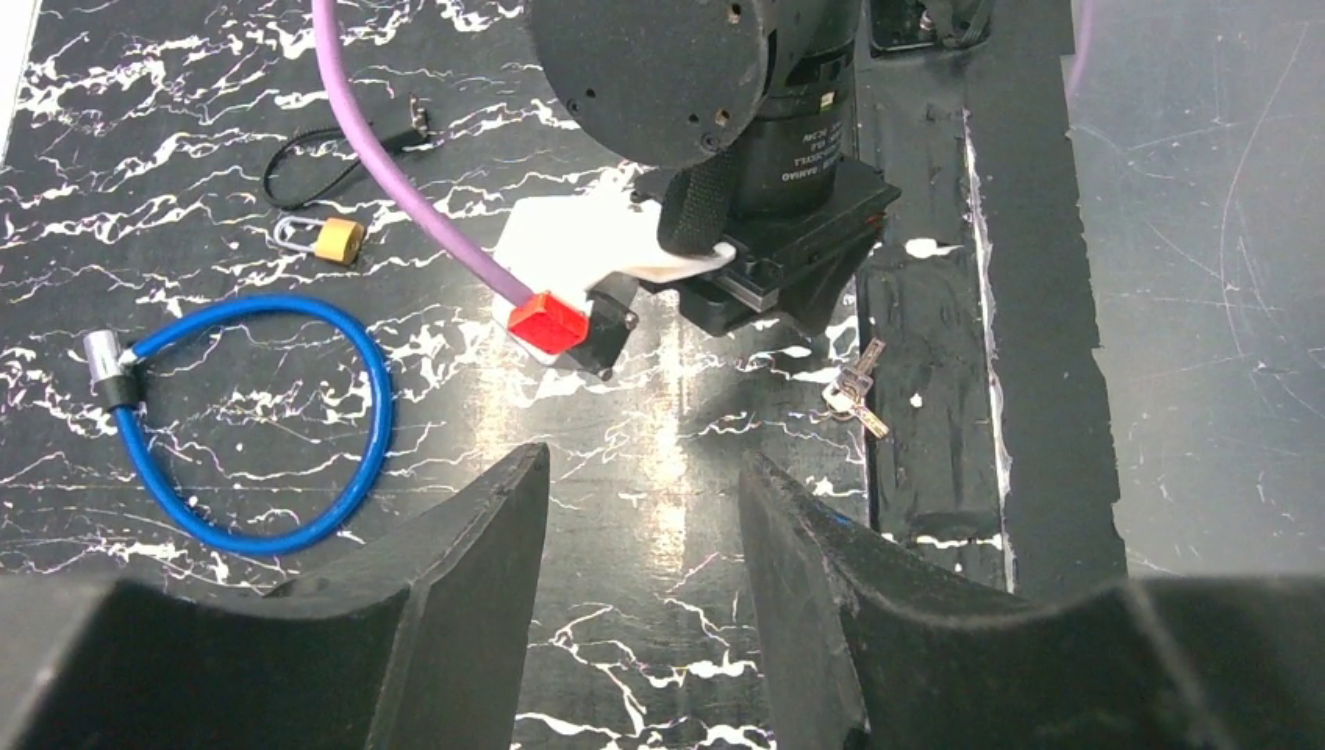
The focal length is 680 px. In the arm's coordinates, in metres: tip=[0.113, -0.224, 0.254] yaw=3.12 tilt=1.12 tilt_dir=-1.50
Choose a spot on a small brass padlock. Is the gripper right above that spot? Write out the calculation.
Small brass padlock: at (338, 242)
Spot straight below the gripper: (730, 512)
Error right in the picture: about -0.264 m
Error up in the picture: about 0.186 m
Picture right, in the arm's axes = (cos(yaw), sin(yaw)) = (cos(3.12), sin(3.12)) = (-1.000, 0.022)
Picture up, in the arm's axes = (-sin(yaw), cos(yaw)) = (-0.022, -1.000)
Move = error right * picture right + error up * picture up = -0.264 * (-1.000, 0.022) + 0.186 * (-0.022, -1.000) = (0.260, -0.192) m
Target = tip + move = (0.113, -0.224) + (0.260, -0.192) = (0.373, -0.416) m
Distance to move = sqrt(0.260^2 + (-0.192)^2) = 0.323 m
Lined up (within 0.02 m)? 0.323 >= 0.02, so no
